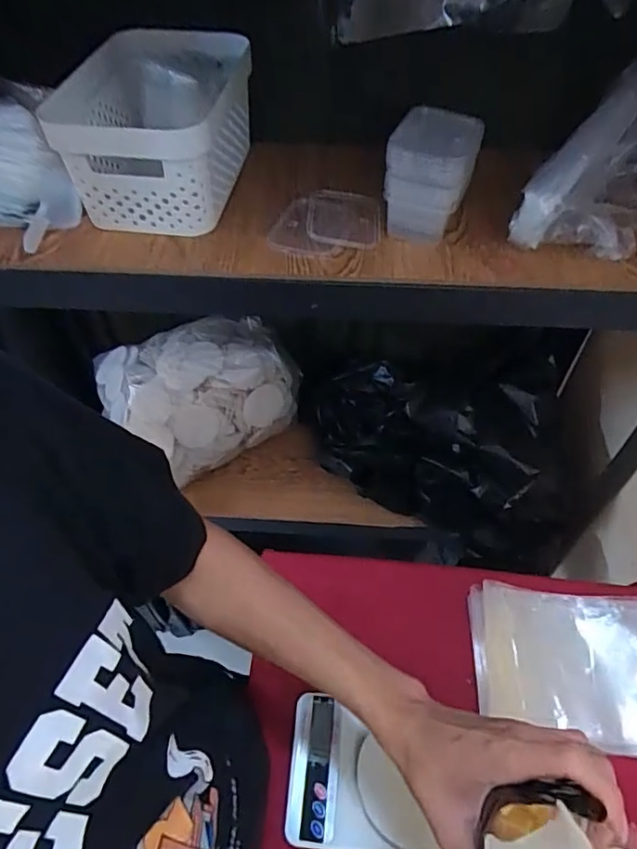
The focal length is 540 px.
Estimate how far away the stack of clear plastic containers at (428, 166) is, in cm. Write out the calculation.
Edge pixels: (434, 107), (434, 241)
Real size ~ 14.6 cm
Apparent size = 241 - 107 = 134 px
Distance from the camera = focal length * real size / apparent size = 540 * 14.6 / 134 = 58.8 cm
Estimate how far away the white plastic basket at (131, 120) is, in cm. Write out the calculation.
Edge pixels: (37, 116), (249, 116)
Real size ~ 24.5 cm
Apparent size = 249 - 37 = 212 px
Distance from the camera = focal length * real size / apparent size = 540 * 24.5 / 212 = 62.4 cm
